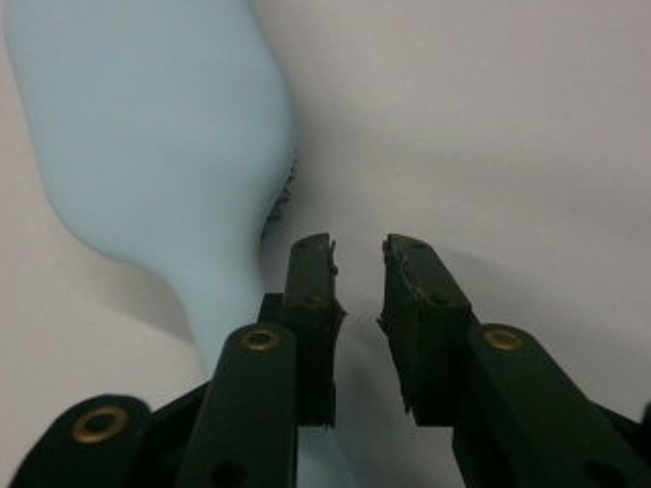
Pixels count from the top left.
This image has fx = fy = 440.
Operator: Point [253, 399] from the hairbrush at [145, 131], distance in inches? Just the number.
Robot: 3.2
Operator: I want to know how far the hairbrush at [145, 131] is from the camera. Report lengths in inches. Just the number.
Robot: 4.4
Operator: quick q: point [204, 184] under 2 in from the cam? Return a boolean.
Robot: false
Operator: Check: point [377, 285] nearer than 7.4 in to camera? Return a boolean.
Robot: true
